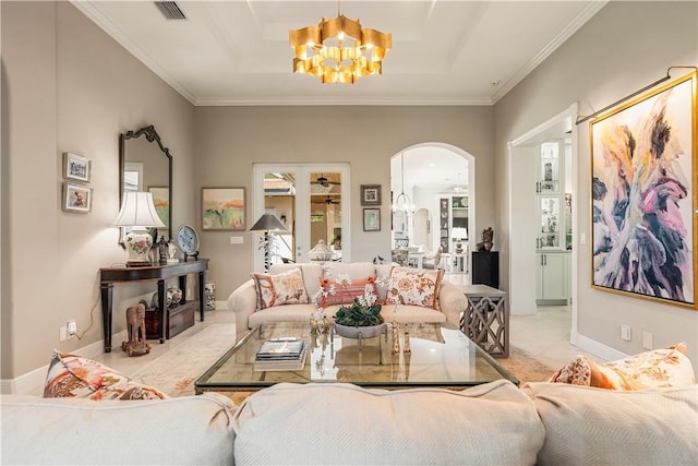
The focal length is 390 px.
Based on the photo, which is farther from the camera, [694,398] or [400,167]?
[400,167]

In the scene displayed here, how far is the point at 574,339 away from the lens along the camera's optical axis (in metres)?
3.85

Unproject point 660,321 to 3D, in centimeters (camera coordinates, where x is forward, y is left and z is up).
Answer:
(277, -223, -63)

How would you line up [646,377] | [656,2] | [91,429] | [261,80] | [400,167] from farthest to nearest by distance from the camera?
[400,167] → [261,80] → [656,2] → [646,377] → [91,429]

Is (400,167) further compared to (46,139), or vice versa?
(400,167)

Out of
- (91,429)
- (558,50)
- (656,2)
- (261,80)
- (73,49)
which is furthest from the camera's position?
(261,80)

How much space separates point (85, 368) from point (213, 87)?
5.20m

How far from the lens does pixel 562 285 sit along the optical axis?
5.88m

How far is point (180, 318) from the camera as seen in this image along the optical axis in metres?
4.45

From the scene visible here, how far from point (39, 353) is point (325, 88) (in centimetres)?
434

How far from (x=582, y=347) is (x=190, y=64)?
5.30 m

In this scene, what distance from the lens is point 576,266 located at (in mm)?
3805

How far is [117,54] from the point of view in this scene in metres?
3.97

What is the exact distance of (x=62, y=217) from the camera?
3193mm

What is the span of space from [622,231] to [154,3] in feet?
14.6

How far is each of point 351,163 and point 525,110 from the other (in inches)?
96.2

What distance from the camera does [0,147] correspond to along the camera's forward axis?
270cm

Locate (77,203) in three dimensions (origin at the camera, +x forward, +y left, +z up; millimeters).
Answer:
(3336, 2339, 254)

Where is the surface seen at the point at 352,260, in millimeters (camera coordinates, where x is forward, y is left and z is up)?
(5934, -59, -419)

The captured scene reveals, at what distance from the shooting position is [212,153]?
5.87 m

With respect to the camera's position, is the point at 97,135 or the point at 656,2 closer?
the point at 656,2

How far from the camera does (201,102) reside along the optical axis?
19.1 feet

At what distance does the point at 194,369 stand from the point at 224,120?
12.9 feet
